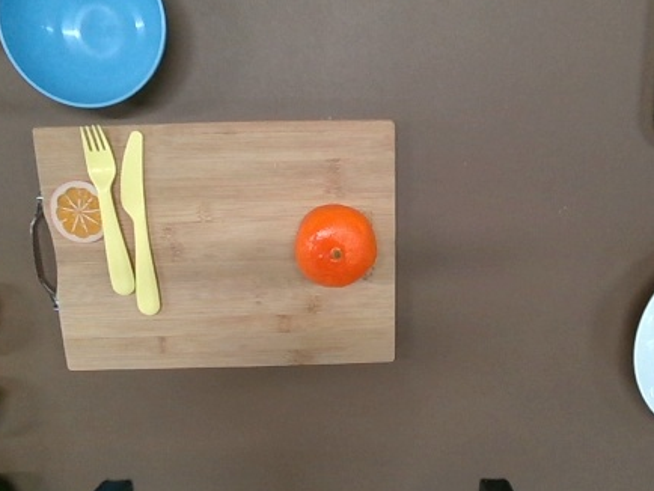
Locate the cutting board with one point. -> [214, 244]
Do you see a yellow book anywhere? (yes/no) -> No
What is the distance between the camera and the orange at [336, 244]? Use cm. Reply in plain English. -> The orange at [336, 244] is at a depth of 50.0 cm.
